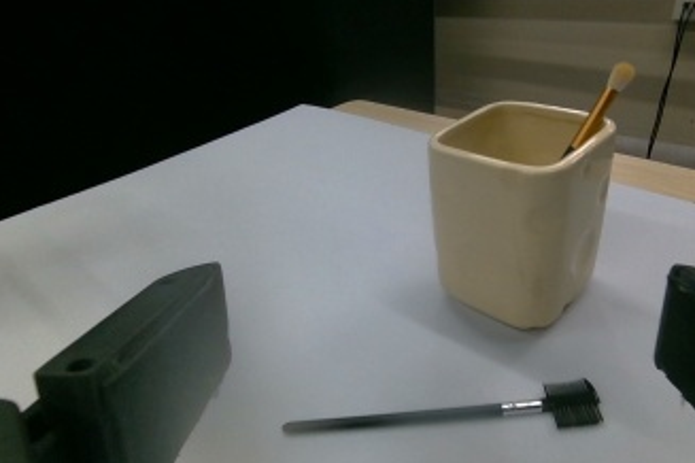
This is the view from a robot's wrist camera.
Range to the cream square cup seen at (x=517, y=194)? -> It's about 22.1 cm away.
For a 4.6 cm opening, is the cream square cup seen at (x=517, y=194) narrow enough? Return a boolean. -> False
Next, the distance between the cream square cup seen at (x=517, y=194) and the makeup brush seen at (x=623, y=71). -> I get 9.0 cm.
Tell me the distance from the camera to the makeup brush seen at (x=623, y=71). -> I'd estimate 23.7 cm.
